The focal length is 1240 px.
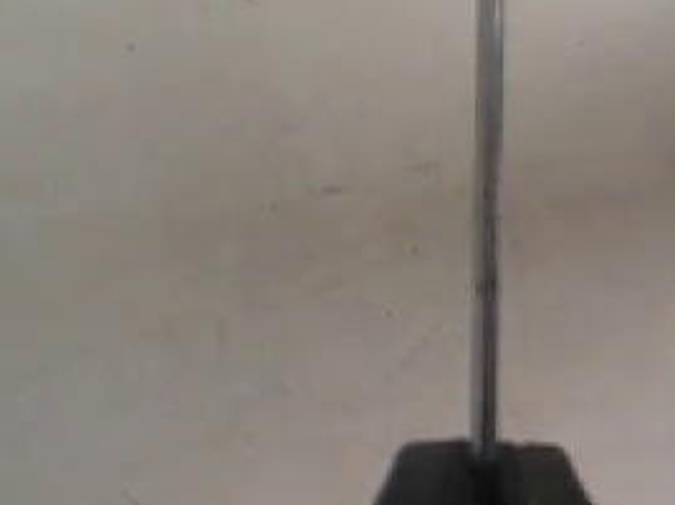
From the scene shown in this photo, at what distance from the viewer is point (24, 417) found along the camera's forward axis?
0.818 feet

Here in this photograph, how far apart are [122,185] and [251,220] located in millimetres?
26

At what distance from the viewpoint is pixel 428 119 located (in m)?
0.265

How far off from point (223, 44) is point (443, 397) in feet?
0.285

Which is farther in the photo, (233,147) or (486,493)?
(233,147)

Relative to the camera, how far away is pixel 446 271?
26.1 cm

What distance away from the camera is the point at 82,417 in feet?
0.821

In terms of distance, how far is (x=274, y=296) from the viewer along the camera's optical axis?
257 mm

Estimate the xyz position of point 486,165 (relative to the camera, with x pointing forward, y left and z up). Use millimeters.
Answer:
(263, -32, 19)

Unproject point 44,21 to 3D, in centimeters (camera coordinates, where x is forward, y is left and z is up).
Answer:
(26.1, 5.9, 4.7)

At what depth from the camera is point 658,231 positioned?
267mm

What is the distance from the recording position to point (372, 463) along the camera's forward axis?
0.833 feet

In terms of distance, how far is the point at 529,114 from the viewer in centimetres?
26.7

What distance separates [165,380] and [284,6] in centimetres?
8.2

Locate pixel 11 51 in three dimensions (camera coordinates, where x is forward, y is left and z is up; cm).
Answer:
(25.9, 6.5, 4.1)

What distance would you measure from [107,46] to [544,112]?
0.093 metres

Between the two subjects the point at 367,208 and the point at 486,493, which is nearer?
the point at 486,493

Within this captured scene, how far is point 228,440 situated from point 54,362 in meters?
0.037

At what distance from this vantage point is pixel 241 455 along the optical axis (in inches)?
9.91

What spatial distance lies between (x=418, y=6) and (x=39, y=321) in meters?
0.102
